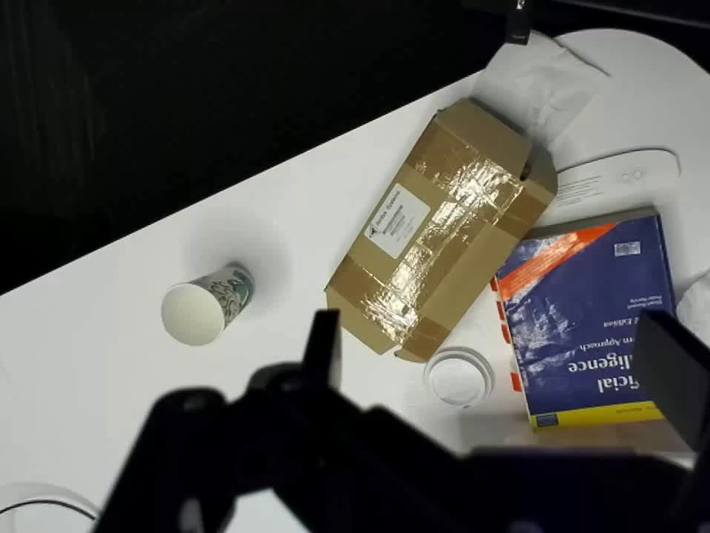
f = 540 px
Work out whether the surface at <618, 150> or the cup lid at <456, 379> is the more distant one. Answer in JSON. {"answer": "cup lid at <456, 379>"}
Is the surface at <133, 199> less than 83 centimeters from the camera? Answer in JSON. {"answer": false}
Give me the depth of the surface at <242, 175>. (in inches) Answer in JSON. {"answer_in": 63.3}
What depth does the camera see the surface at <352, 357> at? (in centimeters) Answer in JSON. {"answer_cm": 75.5}
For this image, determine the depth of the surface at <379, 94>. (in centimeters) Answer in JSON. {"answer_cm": 141.8}
